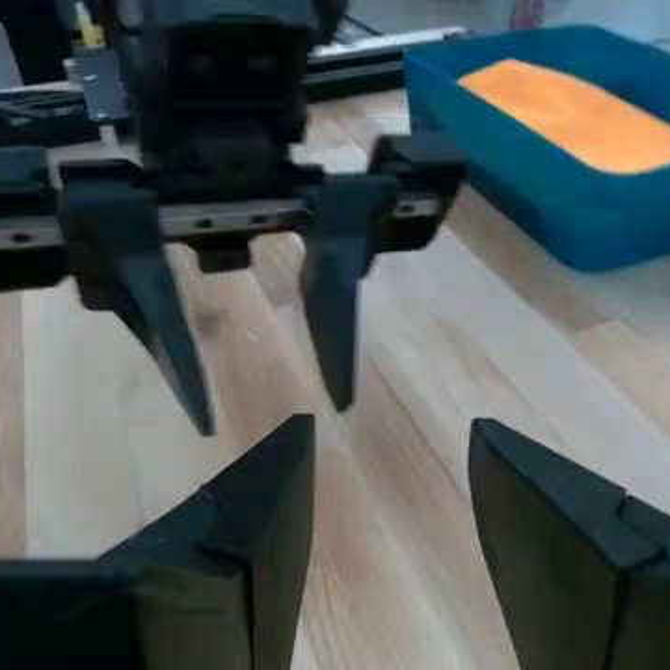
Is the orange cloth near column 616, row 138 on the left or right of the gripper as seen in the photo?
Right.
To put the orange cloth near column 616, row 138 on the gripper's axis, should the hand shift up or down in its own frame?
Up.
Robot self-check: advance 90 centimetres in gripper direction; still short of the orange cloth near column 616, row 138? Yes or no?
No.
